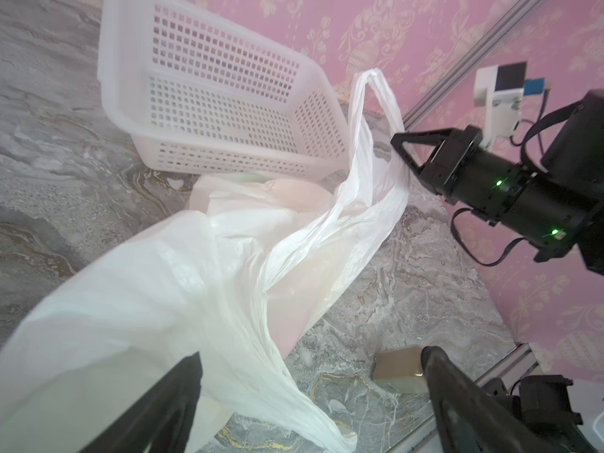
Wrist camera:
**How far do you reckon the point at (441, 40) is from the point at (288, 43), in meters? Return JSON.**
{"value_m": 0.427}

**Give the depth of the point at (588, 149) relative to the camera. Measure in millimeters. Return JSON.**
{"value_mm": 181}

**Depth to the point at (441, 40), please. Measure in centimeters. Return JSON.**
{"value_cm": 66.8}

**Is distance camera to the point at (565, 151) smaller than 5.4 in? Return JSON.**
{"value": false}

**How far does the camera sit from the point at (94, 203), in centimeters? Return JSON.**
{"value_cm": 31.0}

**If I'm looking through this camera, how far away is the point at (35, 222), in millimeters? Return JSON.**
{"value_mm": 277}

